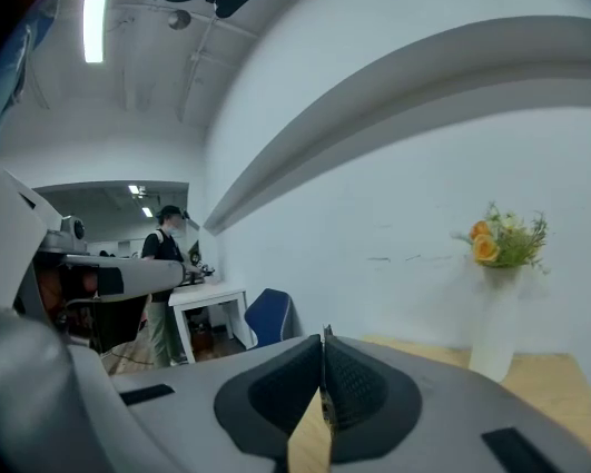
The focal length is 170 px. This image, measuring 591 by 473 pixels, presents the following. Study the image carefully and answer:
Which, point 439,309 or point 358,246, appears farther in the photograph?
point 358,246

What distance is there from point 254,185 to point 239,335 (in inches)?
63.91

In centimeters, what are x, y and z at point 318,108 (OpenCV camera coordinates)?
(6.5, -43.2, 49.2)

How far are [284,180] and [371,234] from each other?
0.589 meters

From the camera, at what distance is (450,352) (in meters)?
0.261

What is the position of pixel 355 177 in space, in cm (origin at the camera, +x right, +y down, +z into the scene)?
(20.5, -21.0, 54.9)

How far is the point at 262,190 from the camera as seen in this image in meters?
1.125

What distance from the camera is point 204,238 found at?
2.474 metres

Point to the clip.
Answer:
(327, 332)

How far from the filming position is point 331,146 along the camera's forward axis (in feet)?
2.101

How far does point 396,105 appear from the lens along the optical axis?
0.412 m

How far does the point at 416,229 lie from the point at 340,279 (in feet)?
1.080

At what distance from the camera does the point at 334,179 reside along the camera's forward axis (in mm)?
628

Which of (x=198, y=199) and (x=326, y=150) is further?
(x=198, y=199)

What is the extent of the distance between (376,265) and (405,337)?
0.248 m

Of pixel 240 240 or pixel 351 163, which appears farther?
pixel 240 240

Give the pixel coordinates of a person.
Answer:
(159, 245)

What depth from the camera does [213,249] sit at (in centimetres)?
249.5

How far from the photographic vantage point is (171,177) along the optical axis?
2.274 meters
